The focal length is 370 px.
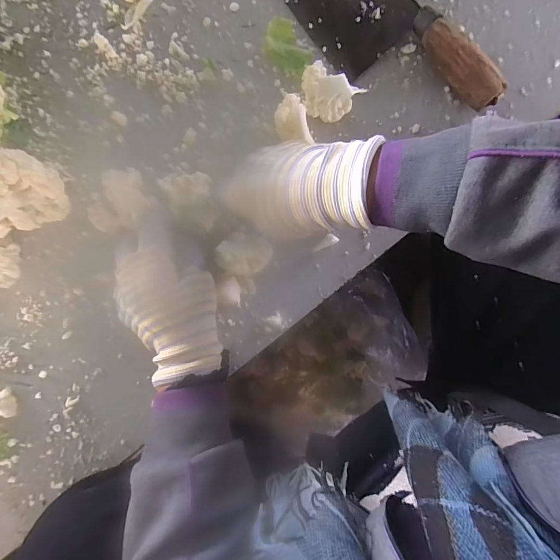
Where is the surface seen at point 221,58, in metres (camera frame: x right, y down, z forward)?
(-0.053, -0.203, 0.335)

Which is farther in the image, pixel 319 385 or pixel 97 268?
pixel 319 385

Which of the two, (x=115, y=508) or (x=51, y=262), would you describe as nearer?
(x=115, y=508)

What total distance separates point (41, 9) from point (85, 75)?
0.077m

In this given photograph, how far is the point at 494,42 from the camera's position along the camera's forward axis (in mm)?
326

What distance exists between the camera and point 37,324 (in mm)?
343

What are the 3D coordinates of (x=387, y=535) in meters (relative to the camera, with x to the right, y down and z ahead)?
(0.053, 0.125, 0.179)

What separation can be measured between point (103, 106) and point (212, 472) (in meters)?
0.328

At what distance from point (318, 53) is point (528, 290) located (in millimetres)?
275

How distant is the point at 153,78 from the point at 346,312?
0.416 metres

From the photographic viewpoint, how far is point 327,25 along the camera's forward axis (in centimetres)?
33.0

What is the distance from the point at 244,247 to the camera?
31.4 cm

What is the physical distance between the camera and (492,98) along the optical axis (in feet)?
0.991

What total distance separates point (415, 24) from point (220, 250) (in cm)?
25.9

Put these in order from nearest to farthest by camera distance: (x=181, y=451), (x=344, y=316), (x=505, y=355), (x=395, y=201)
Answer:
(x=395, y=201) < (x=181, y=451) < (x=505, y=355) < (x=344, y=316)

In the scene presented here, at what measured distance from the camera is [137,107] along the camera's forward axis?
13.29 inches

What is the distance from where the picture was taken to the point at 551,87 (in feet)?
1.052

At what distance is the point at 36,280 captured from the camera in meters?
0.343

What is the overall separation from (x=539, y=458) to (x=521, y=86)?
1.011ft

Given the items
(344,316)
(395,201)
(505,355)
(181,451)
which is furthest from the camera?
(344,316)

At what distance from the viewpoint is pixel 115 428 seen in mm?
341

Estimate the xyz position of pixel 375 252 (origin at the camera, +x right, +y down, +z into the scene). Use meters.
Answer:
(0.087, -0.025, 0.332)
